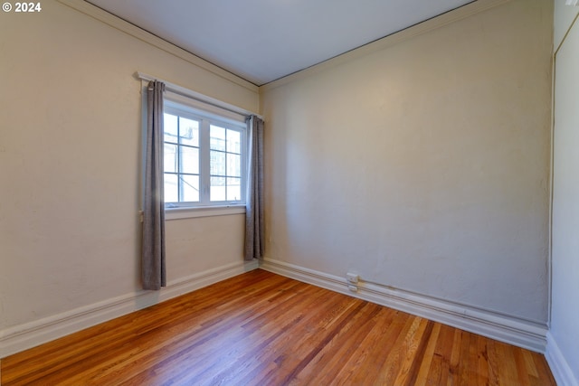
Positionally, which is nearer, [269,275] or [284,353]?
[284,353]

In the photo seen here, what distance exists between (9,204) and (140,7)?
178 cm

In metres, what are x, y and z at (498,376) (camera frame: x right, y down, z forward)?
(1.27, 1.11, 1.45)

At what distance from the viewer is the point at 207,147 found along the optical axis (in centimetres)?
284

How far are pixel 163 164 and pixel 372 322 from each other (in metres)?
2.38

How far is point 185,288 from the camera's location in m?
2.57

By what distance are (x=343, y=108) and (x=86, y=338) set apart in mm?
3047

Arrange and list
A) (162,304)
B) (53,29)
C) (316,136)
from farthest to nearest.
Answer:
1. (316,136)
2. (162,304)
3. (53,29)

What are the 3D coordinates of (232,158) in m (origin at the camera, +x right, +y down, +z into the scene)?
(-0.75, -0.46, 3.19)

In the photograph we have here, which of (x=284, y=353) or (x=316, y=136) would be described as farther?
(x=316, y=136)

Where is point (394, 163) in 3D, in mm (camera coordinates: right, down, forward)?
(1013, -287, 2299)

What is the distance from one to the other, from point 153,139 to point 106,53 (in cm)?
77

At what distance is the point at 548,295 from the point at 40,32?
4.05m

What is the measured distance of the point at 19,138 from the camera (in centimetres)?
166

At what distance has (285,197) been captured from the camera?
3.15 metres

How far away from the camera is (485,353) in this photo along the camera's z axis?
166 centimetres

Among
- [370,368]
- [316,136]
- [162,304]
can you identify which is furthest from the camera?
[316,136]

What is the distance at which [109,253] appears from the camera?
2.07m

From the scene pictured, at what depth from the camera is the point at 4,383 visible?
1.36 metres

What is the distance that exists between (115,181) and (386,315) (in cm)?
269

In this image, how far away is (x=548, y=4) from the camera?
65.9 inches

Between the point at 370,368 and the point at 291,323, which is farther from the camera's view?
the point at 291,323

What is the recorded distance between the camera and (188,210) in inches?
103
